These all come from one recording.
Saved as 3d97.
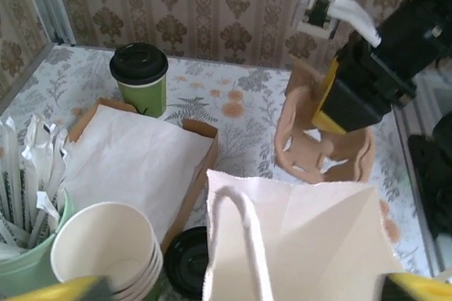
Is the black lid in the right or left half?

left

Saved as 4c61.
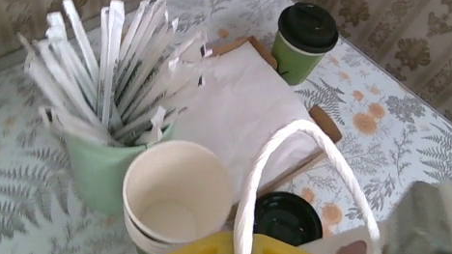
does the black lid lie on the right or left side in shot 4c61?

right

